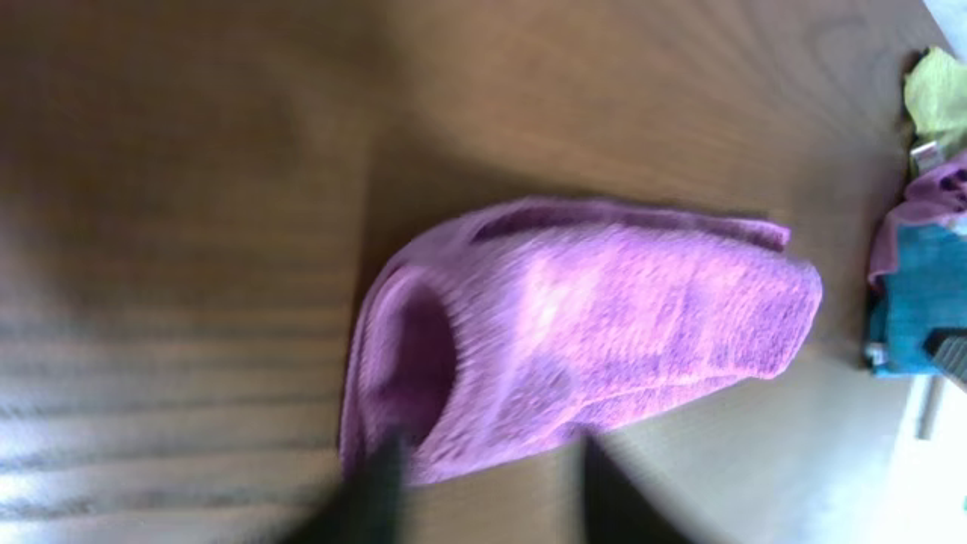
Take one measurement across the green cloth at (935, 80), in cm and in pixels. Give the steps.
Actual span ≈ 9.6 cm
Endpoints: (935, 47), (935, 141)
Span in the image = 141 − 47 = 94 px
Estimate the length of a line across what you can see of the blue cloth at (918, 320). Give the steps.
Actual span ≈ 15.5 cm
Endpoints: (918, 225), (918, 374)
Span in the image = 374 − 225 = 149 px
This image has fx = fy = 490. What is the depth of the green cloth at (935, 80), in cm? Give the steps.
Distance from the camera = focal length × actual span ÷ span in the image = 490 × 9.6 ÷ 94 = 50.0 cm
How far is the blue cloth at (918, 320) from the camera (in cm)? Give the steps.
Distance from the camera = focal length × actual span ÷ span in the image = 490 × 15.5 ÷ 149 = 51.0 cm
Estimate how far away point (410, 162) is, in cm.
16.4
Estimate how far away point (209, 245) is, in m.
0.131
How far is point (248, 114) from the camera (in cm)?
13.1
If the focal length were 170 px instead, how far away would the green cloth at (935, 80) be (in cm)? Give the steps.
Distance from the camera = focal length × actual span ÷ span in the image = 170 × 9.6 ÷ 94 = 17.4 cm
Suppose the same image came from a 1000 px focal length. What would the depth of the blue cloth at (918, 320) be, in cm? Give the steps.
Distance from the camera = focal length × actual span ÷ span in the image = 1000 × 15.5 ÷ 149 = 104.0 cm
